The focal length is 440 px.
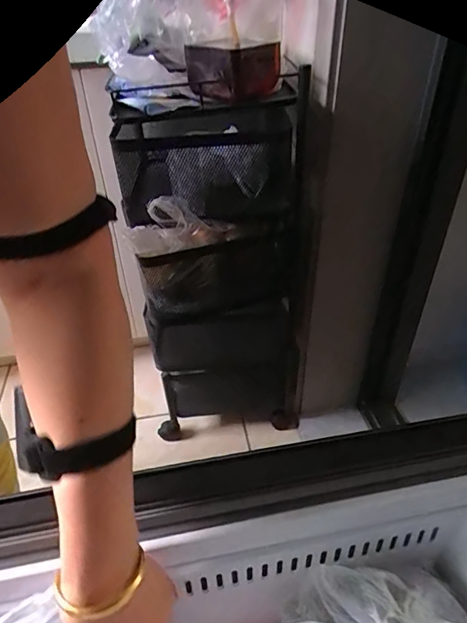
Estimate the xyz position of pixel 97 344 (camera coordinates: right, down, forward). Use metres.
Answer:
(-0.086, 0.021, 0.278)

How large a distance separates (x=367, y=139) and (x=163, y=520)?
2.310 feet

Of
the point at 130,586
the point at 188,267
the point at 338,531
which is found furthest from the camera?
the point at 188,267

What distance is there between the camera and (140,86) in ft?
2.049

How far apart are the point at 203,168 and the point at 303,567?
1.786 ft

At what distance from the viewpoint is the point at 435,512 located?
0.443 meters

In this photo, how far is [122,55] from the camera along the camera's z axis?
624 mm

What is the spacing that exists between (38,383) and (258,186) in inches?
20.66

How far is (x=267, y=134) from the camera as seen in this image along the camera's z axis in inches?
29.44

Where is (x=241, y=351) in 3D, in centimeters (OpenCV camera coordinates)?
(1.7, 8.5, 92.3)

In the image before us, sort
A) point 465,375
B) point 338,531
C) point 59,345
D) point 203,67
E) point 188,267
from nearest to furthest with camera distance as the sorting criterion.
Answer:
point 59,345 < point 338,531 < point 203,67 < point 188,267 < point 465,375

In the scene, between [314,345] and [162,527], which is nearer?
[162,527]

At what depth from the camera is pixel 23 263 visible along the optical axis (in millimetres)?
282

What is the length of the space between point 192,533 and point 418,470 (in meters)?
0.217

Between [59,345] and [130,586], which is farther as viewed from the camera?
[130,586]

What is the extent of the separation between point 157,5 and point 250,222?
14.38 inches

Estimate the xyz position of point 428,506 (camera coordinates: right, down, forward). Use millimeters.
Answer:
(196, 196, 440)

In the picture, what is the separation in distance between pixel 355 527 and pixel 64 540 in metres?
0.269

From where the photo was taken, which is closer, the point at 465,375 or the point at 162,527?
the point at 162,527

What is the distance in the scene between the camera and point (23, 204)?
9.11 inches

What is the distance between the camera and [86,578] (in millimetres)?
302

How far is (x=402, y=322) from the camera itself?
90.2cm

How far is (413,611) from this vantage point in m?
0.379
